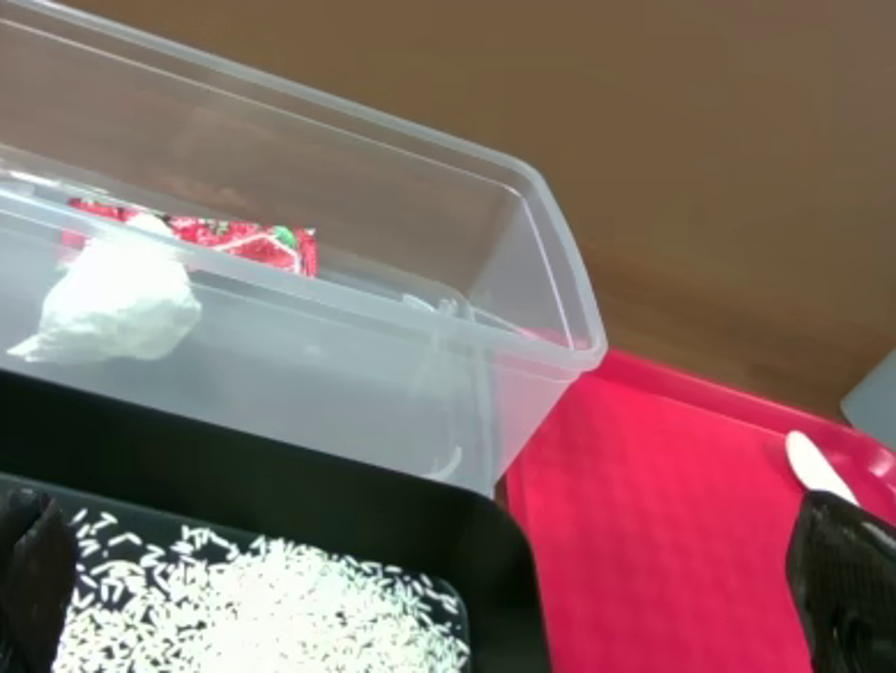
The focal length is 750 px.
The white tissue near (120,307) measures 5.4 centimetres across.
